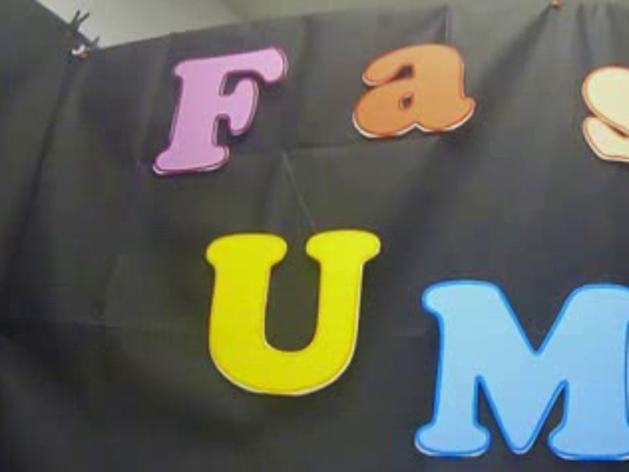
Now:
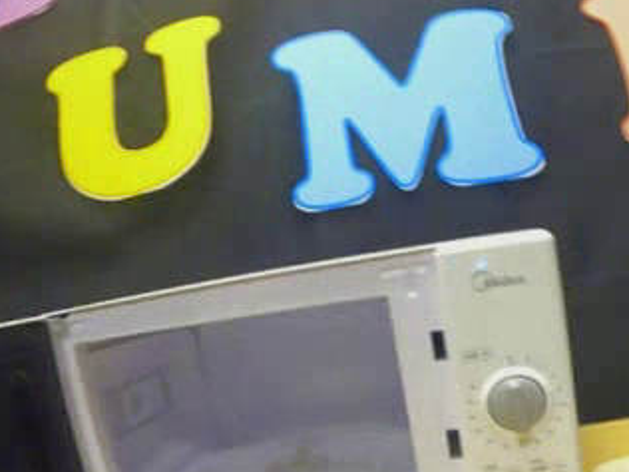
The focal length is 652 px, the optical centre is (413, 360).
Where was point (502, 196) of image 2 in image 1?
[600, 470]
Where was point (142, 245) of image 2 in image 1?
[270, 438]
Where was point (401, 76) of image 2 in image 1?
[536, 343]
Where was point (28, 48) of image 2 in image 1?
[194, 203]
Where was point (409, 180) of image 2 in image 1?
[521, 444]
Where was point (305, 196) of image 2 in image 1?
[426, 439]
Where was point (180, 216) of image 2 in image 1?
[310, 420]
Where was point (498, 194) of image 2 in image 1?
[596, 468]
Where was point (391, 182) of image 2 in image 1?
[505, 443]
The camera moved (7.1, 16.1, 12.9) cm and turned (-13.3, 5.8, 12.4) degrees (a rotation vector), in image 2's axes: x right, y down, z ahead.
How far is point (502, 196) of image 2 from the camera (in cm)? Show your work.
Match in image 1: (600, 470)
Lens distortion: too large to triangulate
Depth by eye ~ 84.4 cm
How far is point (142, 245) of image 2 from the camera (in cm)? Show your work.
Match in image 1: (270, 438)
Lens distortion: too large to triangulate
Depth by eye ~ 90.0 cm
